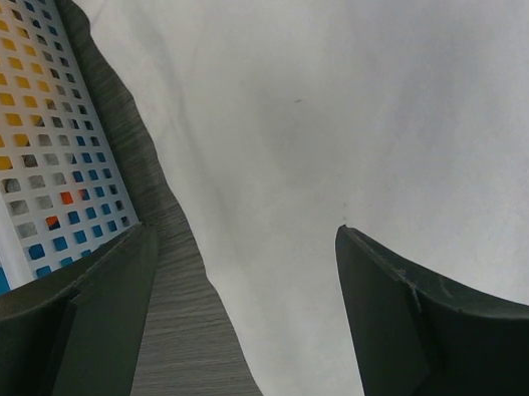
1. What's the forward offset of the cloth @ (381, 89) from the fingertips along the tool axis, in mm? A rough figure will do.
67 mm.
2. The cloth @ (381, 89) sideways from the fingers: how far, in mm? A rough figure will do.
Right 62 mm.
3. Left/right offset of the white slatted plastic basket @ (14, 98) with respect to the end effector, in mm? A rough figure will do.
Left 113 mm.
4. How far ahead of the fingertips is the white slatted plastic basket, measured along the gripper's pointing direction, in mm? A rough figure will do.
73 mm.
